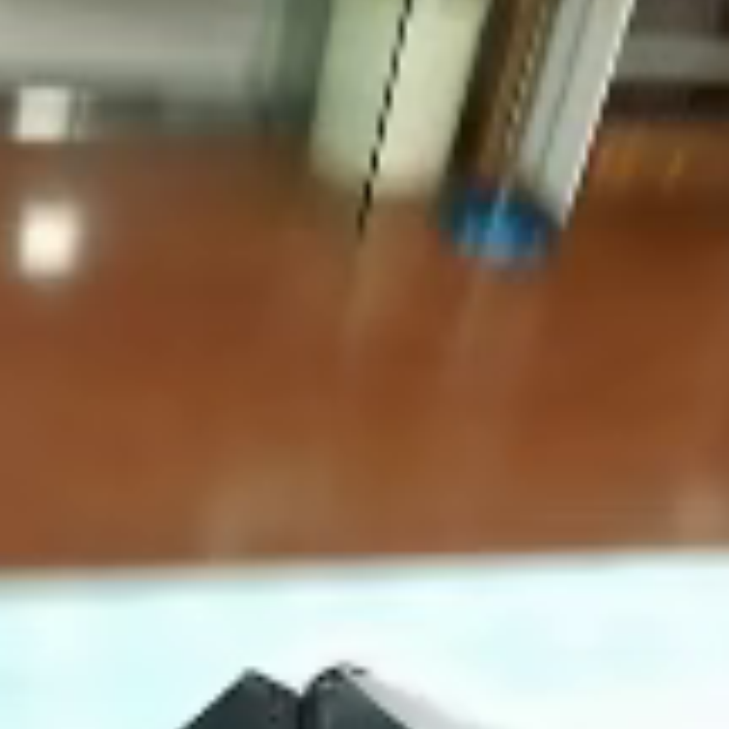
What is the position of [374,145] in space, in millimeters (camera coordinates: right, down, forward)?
(13, -288, 2154)

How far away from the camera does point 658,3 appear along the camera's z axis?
227.9 centimetres

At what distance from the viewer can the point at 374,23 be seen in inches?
82.31

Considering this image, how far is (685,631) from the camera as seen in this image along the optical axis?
3.197 ft

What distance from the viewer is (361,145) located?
2174 millimetres

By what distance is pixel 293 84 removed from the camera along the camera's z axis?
7.302 ft

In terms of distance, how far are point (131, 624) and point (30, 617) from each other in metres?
0.06

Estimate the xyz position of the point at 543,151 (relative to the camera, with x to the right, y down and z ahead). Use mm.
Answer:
(237, -282, 2182)

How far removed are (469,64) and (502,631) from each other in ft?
4.29

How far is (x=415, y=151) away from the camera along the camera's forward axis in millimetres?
2182

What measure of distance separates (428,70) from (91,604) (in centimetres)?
133.9

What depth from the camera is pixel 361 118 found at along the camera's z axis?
215.8 cm

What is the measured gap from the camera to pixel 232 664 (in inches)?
34.88

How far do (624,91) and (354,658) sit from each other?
1.58m

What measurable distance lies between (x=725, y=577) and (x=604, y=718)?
0.17 m

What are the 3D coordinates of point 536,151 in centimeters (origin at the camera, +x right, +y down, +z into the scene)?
(22.8, -28.2, 218.7)

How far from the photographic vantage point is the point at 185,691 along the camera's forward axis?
0.86 metres
